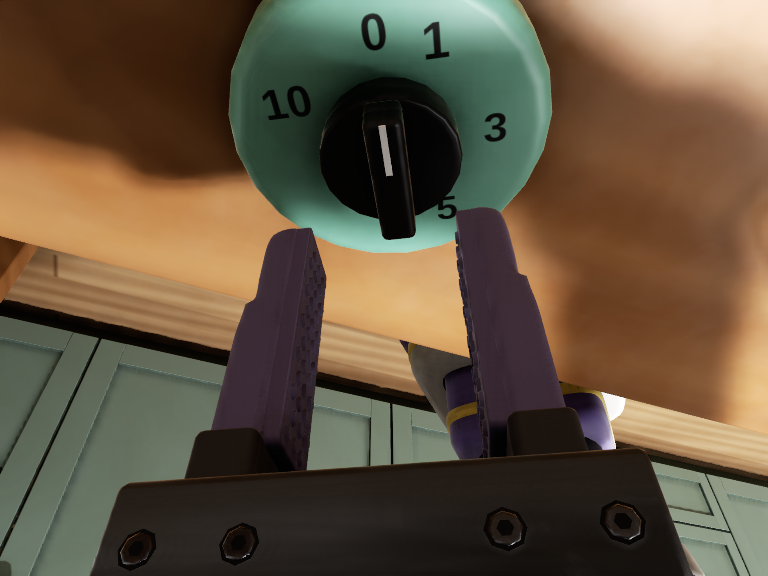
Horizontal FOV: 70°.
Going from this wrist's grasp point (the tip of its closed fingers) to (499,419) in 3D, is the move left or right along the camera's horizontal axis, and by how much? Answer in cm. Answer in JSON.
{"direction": "right", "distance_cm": 1.7}

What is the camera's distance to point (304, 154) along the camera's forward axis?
0.164m

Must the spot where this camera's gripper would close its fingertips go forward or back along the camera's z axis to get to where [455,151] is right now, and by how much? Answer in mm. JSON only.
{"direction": "forward", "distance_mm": 19}

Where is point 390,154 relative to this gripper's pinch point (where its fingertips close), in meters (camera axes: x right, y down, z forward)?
(0.001, -0.023, 0.007)

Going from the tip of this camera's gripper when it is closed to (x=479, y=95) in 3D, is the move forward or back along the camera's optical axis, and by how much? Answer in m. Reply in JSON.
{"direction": "forward", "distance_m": 0.021}

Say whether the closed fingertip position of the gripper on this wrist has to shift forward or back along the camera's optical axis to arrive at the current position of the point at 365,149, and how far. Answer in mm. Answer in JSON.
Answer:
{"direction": "forward", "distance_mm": 19}

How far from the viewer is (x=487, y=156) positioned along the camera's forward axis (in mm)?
165

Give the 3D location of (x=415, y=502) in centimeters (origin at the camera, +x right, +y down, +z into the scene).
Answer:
(0.4, 2.6, 6.6)

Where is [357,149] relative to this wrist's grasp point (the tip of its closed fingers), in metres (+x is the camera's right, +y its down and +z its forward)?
(-0.008, -0.027, 0.019)

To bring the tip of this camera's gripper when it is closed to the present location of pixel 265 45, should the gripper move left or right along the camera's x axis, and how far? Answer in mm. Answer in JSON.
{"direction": "left", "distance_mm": 32}

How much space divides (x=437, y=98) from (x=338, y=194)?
38mm

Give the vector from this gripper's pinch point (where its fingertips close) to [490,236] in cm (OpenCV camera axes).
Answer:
(2.1, 0.0, -1.7)

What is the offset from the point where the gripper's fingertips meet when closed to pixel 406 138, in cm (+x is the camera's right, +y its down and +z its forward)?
(0.5, -3.0, 1.6)

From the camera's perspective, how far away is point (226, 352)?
1490 mm

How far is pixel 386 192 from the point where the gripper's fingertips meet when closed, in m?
0.022

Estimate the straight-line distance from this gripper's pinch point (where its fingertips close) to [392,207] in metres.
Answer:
0.022

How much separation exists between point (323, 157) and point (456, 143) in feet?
0.120

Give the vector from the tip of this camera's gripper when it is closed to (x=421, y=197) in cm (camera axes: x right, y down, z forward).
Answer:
(1.0, -1.6, 3.0)

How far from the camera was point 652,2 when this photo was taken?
0.533ft

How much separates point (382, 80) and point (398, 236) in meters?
0.042
